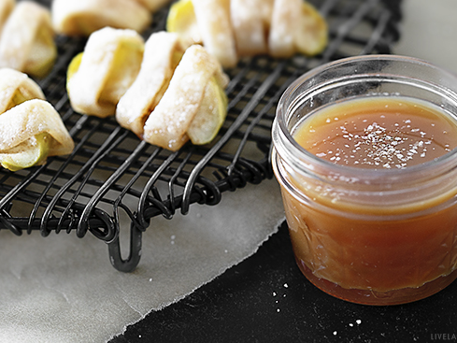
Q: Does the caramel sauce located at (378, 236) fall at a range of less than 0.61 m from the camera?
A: yes
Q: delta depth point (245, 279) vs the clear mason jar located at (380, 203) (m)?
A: Approximately 0.045 m.
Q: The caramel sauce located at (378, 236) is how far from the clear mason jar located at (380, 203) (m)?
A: My estimate is 0.012 m.
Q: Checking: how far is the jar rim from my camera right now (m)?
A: Approximately 0.297 m.
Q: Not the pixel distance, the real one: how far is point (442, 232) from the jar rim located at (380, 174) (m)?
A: Just about 0.032 m.
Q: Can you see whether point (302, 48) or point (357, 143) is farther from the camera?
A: Point (302, 48) is further away.
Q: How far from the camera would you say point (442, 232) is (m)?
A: I'd say 0.312 m.
